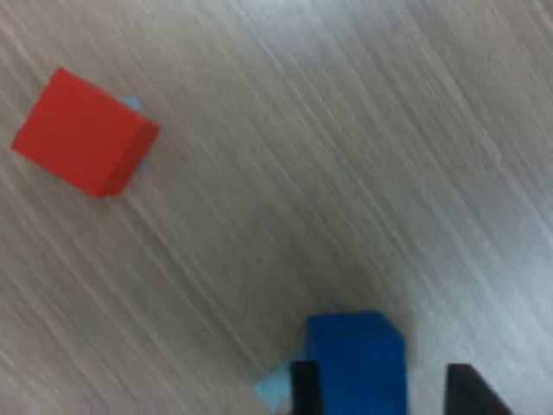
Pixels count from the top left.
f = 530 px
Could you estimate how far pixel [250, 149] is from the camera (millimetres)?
166

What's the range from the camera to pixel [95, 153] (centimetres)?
13.8

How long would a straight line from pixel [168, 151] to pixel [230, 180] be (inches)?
0.8

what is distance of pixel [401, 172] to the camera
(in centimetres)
17.0

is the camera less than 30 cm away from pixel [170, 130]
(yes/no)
yes

